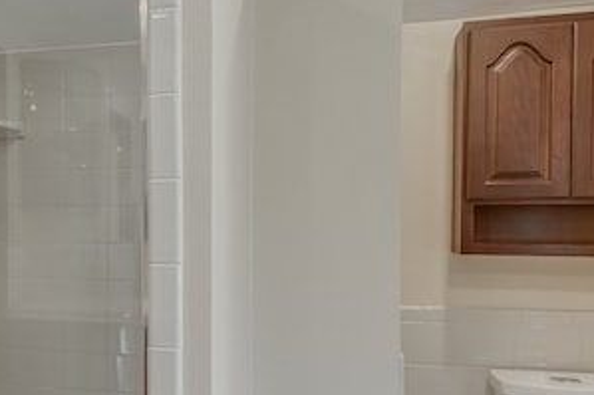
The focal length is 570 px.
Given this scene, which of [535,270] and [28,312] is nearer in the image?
[28,312]

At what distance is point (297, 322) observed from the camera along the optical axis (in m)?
1.43

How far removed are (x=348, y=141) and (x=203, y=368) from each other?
0.70 metres

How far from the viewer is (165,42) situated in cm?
104

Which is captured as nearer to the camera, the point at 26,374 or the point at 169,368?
the point at 169,368

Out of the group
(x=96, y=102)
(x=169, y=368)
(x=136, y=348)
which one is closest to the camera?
(x=169, y=368)

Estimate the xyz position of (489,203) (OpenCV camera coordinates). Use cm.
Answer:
(64, 3, 216)

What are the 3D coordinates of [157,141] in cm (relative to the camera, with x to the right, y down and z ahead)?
(-26, -10, 103)

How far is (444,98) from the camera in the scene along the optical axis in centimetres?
230

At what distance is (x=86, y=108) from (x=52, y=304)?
0.60 m

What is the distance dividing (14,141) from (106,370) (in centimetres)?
75

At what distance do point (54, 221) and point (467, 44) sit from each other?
152 centimetres

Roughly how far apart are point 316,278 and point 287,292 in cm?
8

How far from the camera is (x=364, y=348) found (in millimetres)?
1422

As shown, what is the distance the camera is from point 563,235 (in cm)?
228

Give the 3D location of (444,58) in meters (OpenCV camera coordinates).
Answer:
(0.51, -0.50, 2.31)

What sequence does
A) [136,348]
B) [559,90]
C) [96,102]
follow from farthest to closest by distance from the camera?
[559,90], [96,102], [136,348]

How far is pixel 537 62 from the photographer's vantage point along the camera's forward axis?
215 centimetres

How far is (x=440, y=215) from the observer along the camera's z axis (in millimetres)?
2277

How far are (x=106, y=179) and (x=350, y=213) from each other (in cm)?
62

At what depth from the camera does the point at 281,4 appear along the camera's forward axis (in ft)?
4.89

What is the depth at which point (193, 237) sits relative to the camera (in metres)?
1.01
